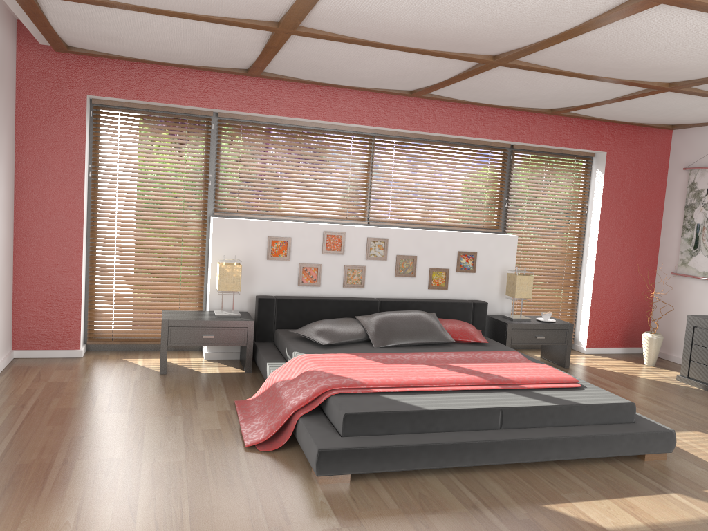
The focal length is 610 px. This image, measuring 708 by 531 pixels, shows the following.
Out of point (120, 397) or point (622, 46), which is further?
point (120, 397)

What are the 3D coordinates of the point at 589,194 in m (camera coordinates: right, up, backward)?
(2.49, 0.75, -6.49)

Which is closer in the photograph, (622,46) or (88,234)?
(622,46)

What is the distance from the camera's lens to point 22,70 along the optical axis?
466 centimetres

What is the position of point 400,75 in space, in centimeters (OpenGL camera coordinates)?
(33, 136, -439)

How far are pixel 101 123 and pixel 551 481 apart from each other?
4311 mm

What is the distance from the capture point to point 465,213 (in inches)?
240

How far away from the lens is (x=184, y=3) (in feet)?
10.3

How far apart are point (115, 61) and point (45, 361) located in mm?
2422

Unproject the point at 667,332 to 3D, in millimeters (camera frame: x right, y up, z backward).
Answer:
(3292, -708, -6438)

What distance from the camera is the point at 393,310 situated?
5.45m

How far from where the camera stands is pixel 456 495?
300 cm

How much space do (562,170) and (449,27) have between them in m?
3.62

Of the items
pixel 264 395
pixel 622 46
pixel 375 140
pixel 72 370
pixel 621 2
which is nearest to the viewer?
pixel 621 2

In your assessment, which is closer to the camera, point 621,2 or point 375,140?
point 621,2

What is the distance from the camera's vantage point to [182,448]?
11.0 ft

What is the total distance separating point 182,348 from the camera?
5.44m

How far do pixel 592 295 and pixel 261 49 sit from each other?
168 inches

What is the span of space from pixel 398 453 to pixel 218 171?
3.22m

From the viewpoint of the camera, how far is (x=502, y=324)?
560 cm

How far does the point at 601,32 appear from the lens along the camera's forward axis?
321 centimetres

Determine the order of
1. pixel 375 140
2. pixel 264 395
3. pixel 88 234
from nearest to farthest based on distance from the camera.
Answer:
1. pixel 264 395
2. pixel 88 234
3. pixel 375 140

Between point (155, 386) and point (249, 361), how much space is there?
2.56ft
